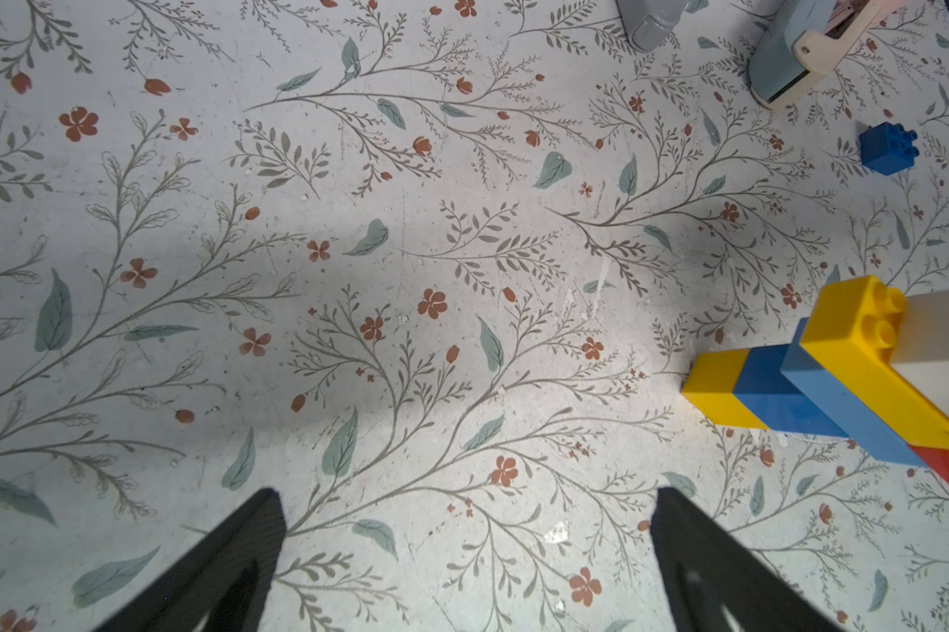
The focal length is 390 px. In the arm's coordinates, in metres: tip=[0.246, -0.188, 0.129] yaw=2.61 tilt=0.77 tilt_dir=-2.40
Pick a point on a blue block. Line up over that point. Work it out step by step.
Blue block: at (843, 398)
Going straight down, the gripper lands at: (405, 448)
Offset right in the picture ≈ 0.178 m
Offset up in the picture ≈ 0.023 m
Picture right, in the arm's axes = (cos(yaw), sin(yaw)) = (cos(2.61), sin(2.61)) = (-0.862, 0.507)
Picture up, in the arm's axes = (-sin(yaw), cos(yaw)) = (-0.507, -0.862)
Move = offset right × picture right + offset up × picture up = 0.178 × (-0.862, 0.507) + 0.023 × (-0.507, -0.862) = (-0.165, 0.070) m
New position = tip + move = (0.246, -0.188) + (-0.165, 0.070) = (0.081, -0.118) m
Distance to move = √((-0.165)² + 0.070²) = 0.179 m
Lined up before the move (within 0.02 m)? 0.179 ≥ 0.02, so no
